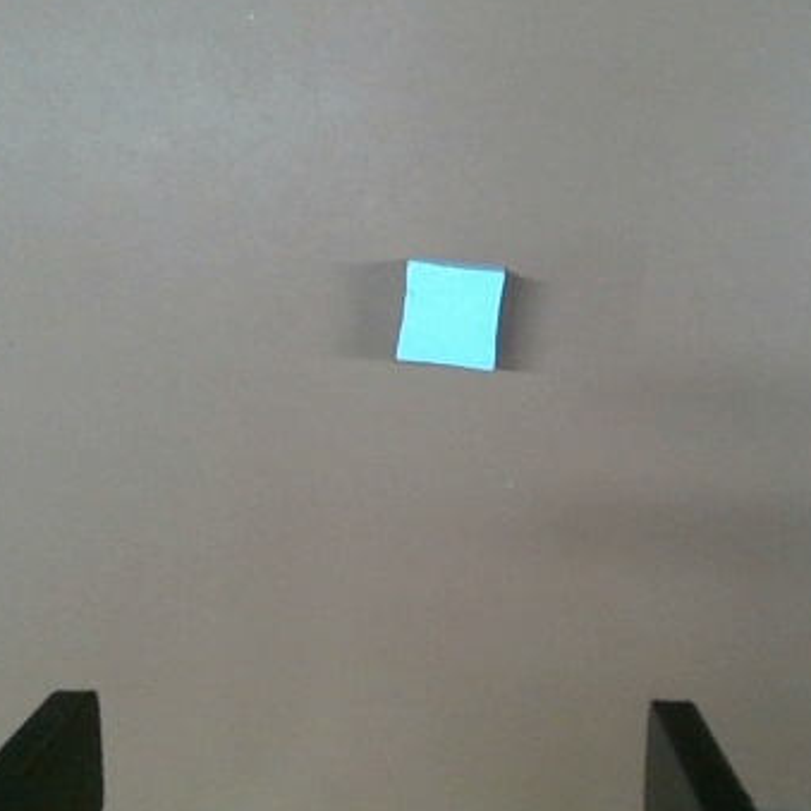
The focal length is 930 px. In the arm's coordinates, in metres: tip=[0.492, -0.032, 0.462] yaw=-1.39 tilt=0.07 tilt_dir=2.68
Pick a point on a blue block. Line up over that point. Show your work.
Blue block: pixel (450, 314)
Going straight down, the gripper lands at: (449, 392)
Offset right in the picture ~ 0.004 m
Offset up in the picture ~ 0.056 m
Picture right, in the arm's axes = (cos(yaw), sin(yaw)) = (cos(-1.39), sin(-1.39)) = (0.180, -0.984)
Picture up, in the arm's axes = (-sin(yaw), cos(yaw)) = (0.984, 0.180)
Move = offset right * picture right + offset up * picture up = 0.004 * (0.180, -0.984) + 0.056 * (0.984, 0.180) = (0.056, 0.006) m
Goal = tip + move = (0.492, -0.032) + (0.056, 0.006) = (0.548, -0.026) m
Length of the move = sqrt(0.056**2 + 0.006**2) = 0.056 m
Lined up to begin with (within 0.02 m)? 0.056 >= 0.02, so no
